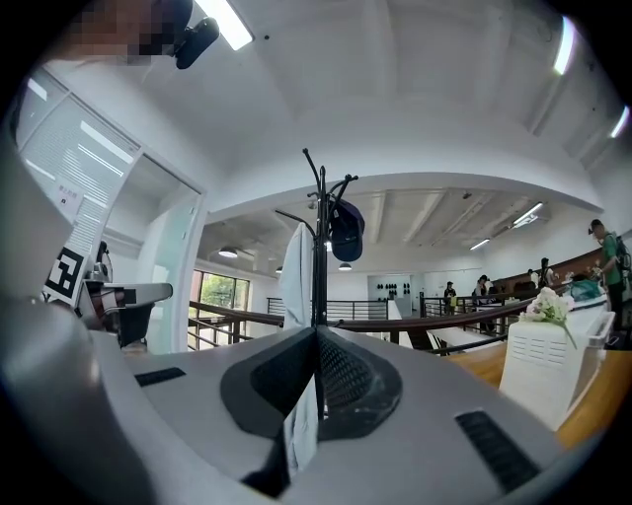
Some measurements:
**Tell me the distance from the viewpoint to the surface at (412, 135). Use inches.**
Approx. 46.8 inches.

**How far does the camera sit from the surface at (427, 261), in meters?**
Approx. 5.345 meters.

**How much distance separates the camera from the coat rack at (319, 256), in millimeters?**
Approx. 519 millimeters.

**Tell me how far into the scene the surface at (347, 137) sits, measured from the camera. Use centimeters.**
Approx. 143.1 centimeters.

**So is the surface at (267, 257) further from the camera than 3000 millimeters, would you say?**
Yep.

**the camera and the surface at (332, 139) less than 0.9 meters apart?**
Nope.

